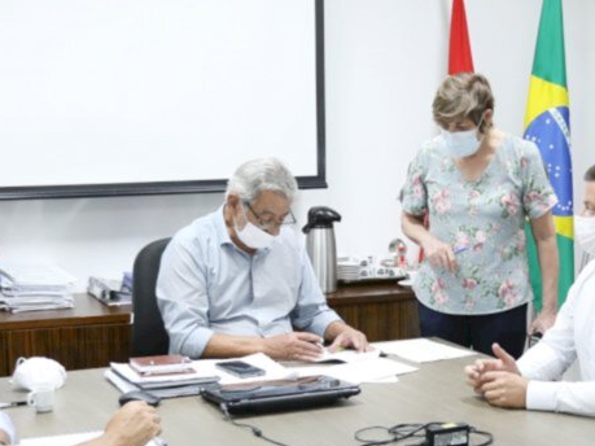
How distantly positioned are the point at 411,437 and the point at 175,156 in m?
2.42

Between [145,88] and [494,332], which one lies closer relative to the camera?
[494,332]

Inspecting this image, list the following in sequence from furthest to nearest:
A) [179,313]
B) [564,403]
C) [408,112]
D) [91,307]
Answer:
[408,112] > [91,307] > [179,313] > [564,403]

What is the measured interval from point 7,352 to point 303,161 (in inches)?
61.3

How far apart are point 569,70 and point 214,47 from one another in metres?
1.92

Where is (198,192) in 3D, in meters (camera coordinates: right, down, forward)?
(-0.41, -0.13, 4.52)

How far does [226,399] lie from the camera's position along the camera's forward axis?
2503 millimetres

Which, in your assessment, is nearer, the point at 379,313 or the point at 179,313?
the point at 179,313

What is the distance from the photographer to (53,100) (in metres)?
4.25

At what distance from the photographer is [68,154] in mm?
4295

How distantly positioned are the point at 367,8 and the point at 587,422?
288 centimetres

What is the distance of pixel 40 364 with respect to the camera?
2704 millimetres

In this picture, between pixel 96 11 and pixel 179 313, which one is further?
pixel 96 11

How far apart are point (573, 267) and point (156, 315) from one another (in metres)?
2.31

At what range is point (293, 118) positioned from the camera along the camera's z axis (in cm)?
464

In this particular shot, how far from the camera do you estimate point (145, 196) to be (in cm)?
449

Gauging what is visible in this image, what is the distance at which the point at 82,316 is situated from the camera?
151 inches

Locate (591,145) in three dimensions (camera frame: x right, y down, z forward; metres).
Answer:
(1.50, -0.40, 5.26)

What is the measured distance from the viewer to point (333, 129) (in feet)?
15.8

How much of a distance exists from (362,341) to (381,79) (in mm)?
2002

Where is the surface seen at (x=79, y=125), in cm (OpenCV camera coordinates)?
(-85, -38, 430)

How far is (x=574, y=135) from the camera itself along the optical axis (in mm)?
5355

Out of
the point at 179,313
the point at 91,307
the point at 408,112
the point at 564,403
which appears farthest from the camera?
the point at 408,112
